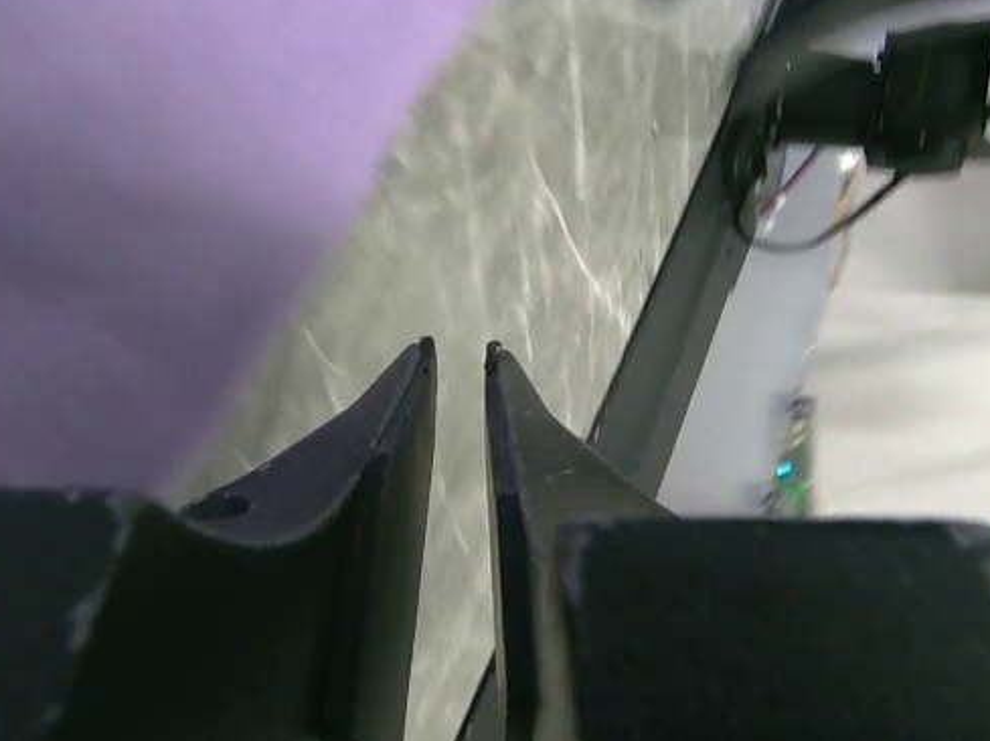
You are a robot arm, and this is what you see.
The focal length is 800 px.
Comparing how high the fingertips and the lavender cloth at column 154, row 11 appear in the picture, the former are lower.
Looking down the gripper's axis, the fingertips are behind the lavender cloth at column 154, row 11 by 4.4 cm.
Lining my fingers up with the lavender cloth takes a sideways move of 5.5 cm to the left.
